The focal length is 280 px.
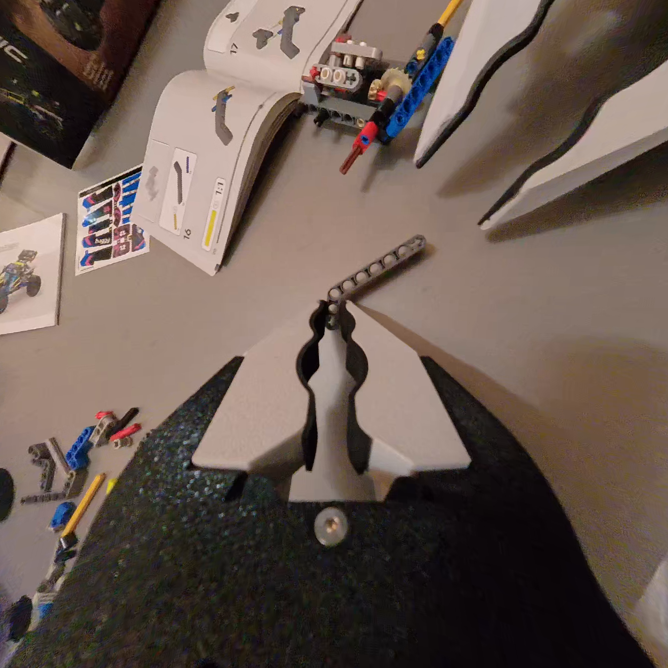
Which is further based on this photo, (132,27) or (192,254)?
(132,27)

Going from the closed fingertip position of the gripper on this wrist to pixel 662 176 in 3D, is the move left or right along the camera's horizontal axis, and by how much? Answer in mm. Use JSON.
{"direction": "right", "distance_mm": 140}

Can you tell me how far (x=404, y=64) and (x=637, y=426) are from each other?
0.213 metres

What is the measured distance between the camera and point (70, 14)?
0.683 feet

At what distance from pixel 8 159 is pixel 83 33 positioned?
0.591 feet

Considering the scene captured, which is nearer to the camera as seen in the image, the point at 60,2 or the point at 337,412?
the point at 337,412

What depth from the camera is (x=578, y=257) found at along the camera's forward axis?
0.413ft

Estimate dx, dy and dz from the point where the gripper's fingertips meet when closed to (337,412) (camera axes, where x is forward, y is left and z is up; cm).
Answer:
(0.1, -0.2, -5.7)

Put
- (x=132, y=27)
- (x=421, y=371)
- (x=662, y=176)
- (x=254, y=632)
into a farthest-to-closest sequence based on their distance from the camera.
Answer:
1. (x=132, y=27)
2. (x=662, y=176)
3. (x=421, y=371)
4. (x=254, y=632)

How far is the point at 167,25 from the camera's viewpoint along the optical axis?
24.0 cm

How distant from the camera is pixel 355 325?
0.114 metres

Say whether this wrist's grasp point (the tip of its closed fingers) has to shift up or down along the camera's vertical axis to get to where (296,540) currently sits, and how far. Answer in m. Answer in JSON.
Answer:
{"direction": "down", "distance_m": 0.050}

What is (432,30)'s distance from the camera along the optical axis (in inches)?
5.38

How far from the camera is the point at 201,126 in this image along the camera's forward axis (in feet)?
0.603

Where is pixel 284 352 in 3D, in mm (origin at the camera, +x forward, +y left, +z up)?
(99, 17, -7)

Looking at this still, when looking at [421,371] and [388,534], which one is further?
[421,371]

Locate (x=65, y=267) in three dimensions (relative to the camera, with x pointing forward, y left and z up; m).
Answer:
(0.246, 0.236, 0.058)

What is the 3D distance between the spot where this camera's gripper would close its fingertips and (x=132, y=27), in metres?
0.311

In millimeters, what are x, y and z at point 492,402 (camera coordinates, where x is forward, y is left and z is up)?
(130, -73, -32)

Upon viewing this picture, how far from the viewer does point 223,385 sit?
0.278ft

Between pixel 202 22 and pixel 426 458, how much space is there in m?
0.348

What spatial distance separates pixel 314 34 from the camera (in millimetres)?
183

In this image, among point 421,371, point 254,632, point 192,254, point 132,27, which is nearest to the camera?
point 254,632

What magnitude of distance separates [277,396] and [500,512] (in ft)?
0.191

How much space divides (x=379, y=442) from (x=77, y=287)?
0.956 feet

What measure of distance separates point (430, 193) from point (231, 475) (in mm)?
158

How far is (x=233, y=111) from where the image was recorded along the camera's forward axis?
0.173 meters
